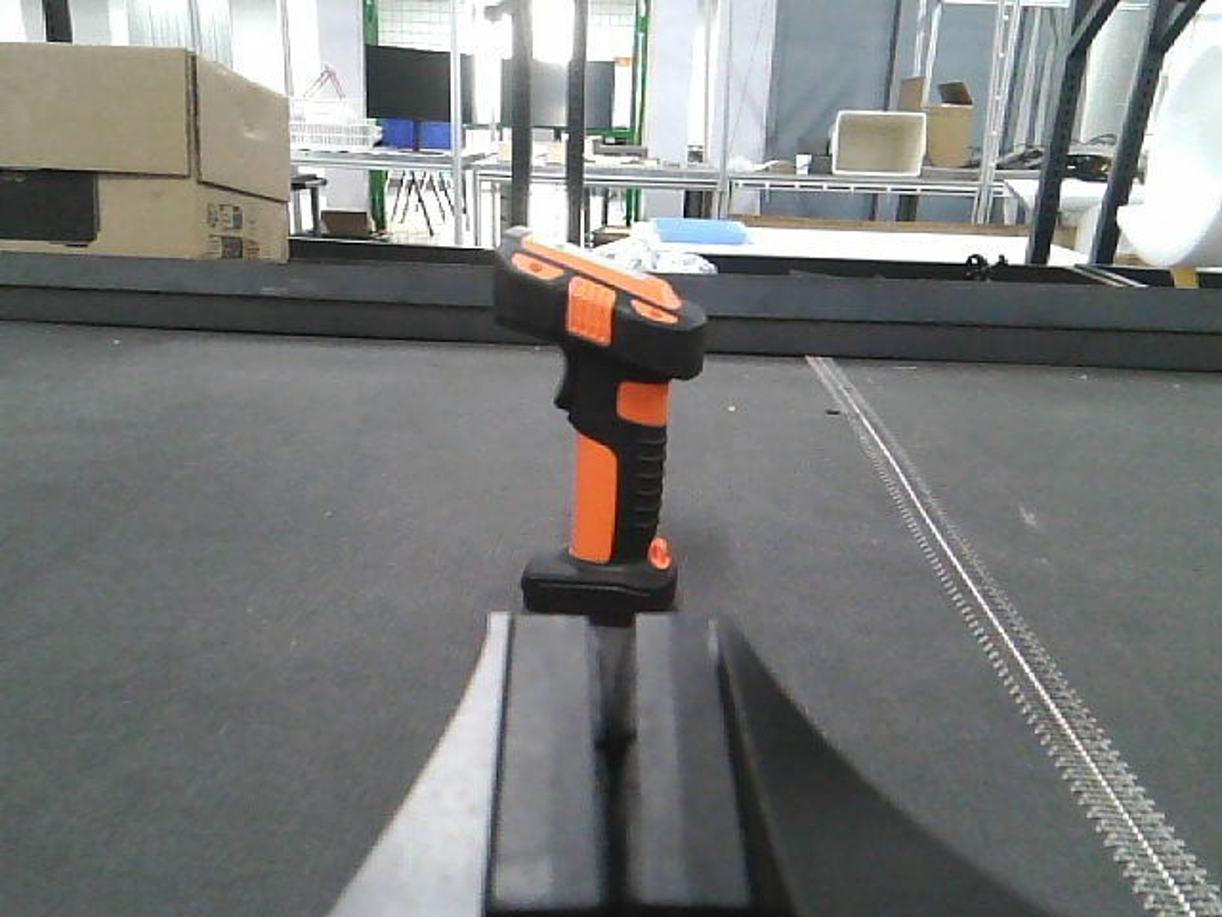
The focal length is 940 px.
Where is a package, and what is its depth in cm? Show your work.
Pixel: (180, 142)
Edges: (140, 255), (147, 47)
Size in the image = √((147 − 140)² + (255 − 47)²) = 208 px
Physical size ≈ 21.7 cm
Distance from the camera = focal length × physical size ÷ size in the image = 940 × 21.7 ÷ 208 = 98.1 cm
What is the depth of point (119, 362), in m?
0.913
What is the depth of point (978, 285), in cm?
99.5
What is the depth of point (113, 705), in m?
0.397
